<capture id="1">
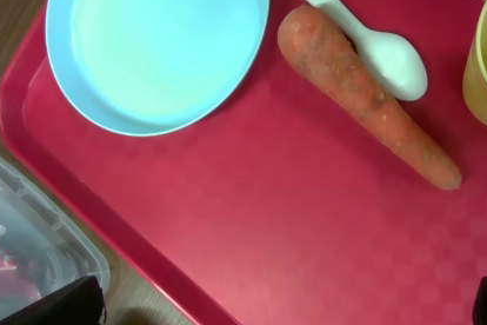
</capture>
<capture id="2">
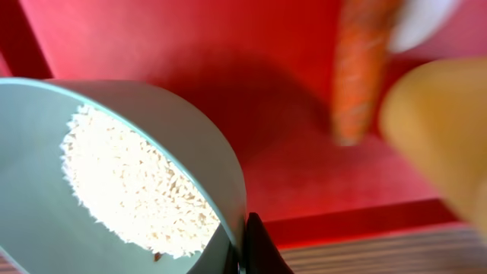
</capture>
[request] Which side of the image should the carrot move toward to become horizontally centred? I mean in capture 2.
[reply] left
